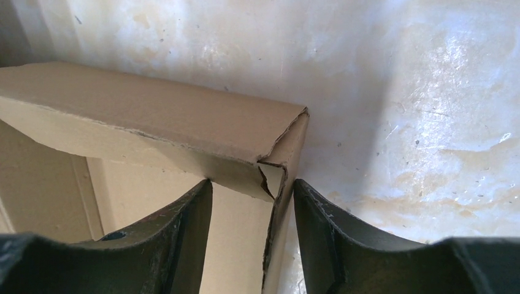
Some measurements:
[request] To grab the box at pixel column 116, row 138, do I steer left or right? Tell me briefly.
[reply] Hmm, left.
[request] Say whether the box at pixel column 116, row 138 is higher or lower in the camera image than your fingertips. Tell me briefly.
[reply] The box at pixel column 116, row 138 is higher in the camera image.
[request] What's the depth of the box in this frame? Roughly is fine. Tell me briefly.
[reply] Close to 12 cm.
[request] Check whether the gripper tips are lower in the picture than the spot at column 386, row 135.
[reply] Yes.
